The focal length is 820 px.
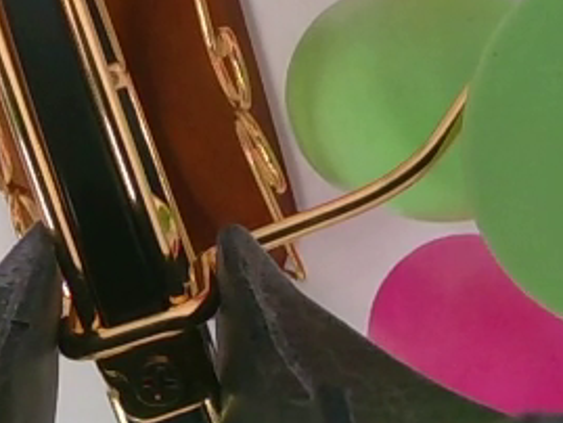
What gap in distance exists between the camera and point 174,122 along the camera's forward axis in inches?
15.64

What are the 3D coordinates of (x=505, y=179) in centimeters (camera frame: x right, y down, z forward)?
(3.9, -0.6, 15.3)

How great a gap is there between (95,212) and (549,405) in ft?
0.622

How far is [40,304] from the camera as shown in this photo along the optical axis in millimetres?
100

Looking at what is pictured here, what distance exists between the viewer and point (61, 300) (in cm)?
10.2

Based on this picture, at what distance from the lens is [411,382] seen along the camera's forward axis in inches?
3.33

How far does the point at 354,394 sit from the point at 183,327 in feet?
0.181

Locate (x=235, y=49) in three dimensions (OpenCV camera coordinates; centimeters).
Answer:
(-2.3, -8.1, 40.5)

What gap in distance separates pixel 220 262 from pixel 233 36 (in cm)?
29.5

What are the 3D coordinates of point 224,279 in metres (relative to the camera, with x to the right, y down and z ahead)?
(-0.008, 0.010, 0.119)

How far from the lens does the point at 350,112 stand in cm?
27.3

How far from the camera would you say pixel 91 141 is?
133 mm

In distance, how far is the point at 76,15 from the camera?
13.6cm

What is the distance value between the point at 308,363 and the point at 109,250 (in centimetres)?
5.3

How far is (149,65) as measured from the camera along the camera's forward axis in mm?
395

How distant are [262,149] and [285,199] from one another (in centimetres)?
2.9

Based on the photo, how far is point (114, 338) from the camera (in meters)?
0.129

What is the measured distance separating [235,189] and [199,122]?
3.8cm
